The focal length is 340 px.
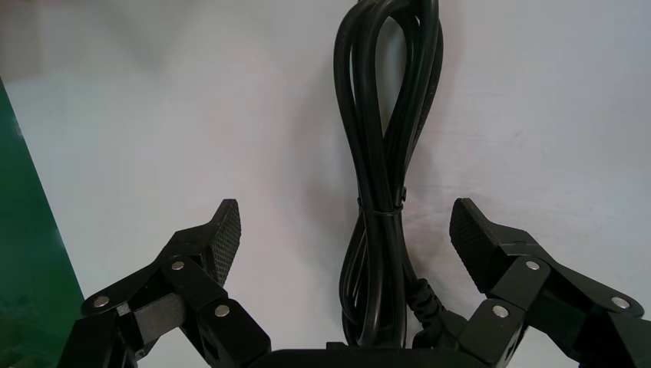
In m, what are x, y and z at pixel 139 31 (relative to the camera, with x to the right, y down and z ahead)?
(-0.106, -0.089, 0.188)

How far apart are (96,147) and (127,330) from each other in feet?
0.648

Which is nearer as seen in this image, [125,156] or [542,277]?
[542,277]

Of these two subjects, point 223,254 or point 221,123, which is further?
point 221,123

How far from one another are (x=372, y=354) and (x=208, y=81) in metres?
0.163

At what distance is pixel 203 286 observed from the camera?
0.094m

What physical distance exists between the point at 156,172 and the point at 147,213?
0.038 metres

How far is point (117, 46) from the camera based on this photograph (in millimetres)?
198

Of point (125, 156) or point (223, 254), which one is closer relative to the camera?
point (223, 254)

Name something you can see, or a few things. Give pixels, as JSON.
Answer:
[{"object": "thick cable", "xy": [380, 153]}]

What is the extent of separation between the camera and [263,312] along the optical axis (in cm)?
22.3

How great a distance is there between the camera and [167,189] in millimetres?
222

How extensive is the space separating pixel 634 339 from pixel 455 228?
0.229 ft

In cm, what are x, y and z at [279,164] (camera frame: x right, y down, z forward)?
(-2.6, -1.3, 18.1)

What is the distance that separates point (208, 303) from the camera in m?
0.088

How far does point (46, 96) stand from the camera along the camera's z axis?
24.3 cm

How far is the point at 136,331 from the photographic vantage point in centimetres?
9.4

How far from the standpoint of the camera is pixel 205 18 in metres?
0.168
